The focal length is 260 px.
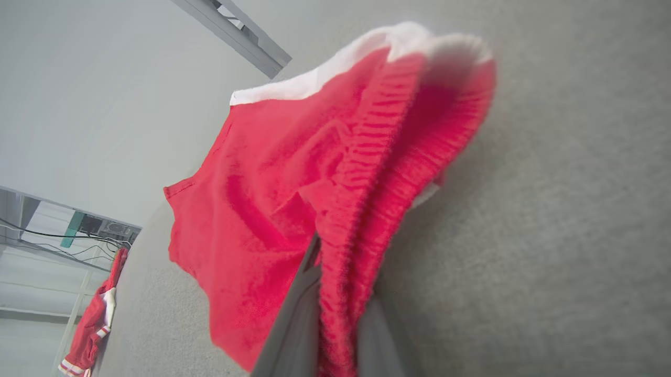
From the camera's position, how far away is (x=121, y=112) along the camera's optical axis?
688 mm

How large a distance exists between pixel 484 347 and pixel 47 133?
110.1 centimetres

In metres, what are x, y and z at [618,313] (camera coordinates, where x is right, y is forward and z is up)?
(0.077, 0.066, -0.034)

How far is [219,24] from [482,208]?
0.62 m

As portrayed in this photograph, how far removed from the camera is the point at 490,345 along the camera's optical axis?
8.1cm

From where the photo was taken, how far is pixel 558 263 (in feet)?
0.26

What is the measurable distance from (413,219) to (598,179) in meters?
0.06

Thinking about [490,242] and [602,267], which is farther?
[490,242]

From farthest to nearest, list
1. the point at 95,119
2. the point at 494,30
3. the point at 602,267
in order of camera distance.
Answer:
the point at 95,119 → the point at 494,30 → the point at 602,267

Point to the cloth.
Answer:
(272,183)

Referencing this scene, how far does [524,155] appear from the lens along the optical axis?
0.10m

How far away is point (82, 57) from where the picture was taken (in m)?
0.56

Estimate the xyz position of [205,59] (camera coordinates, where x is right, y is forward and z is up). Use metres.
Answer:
(-0.295, 0.588, 0.295)

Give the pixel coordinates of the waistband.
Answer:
(367,209)

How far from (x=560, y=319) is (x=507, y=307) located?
0.01m

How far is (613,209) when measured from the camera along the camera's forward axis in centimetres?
7.5

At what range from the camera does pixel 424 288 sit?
3.97 inches

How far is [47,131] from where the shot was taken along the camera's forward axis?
2.329 feet

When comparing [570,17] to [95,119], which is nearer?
[570,17]
